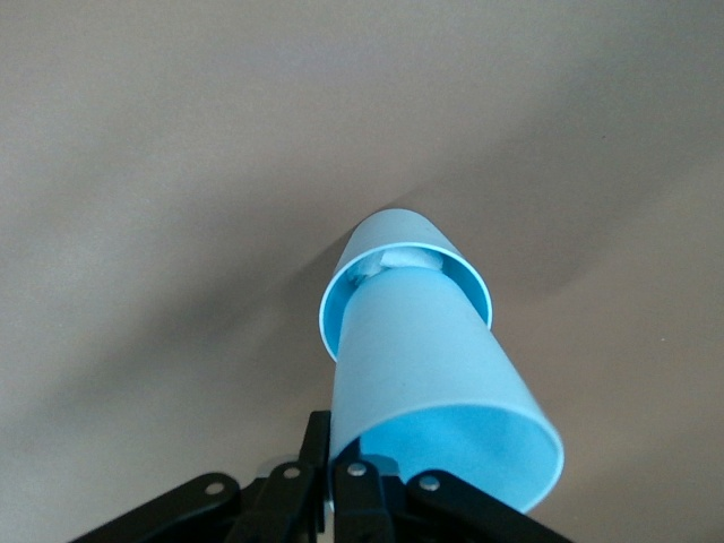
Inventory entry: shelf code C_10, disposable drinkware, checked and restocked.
Which is the more distant of the spot near (x=436, y=396) and the point at (x=350, y=75)? Tell me briefly.
the point at (x=350, y=75)
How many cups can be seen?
Two cups.
What's the camera's distance to the point at (x=181, y=45)? Give it in cm. Tell me briefly.
20.8 cm or so.
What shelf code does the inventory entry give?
The shelf code given is C_10.
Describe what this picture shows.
A black gripper is at a light blue cup whose narrow end points into the open end of another blue cup, against a plain greyish surface.
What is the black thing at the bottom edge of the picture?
It is the robot's or hand-held gripper, with its black jaws and visible screws.
What is the distance between the camera and the spot near (x=390, y=243)? Give it in cm. Tell me briefly.
About 17.8 cm from the camera.
which one closer to camera, the point at (x=552, y=293) or the point at (x=438, y=364)? Tell me briefly.
The nearer one is the point at (x=438, y=364).
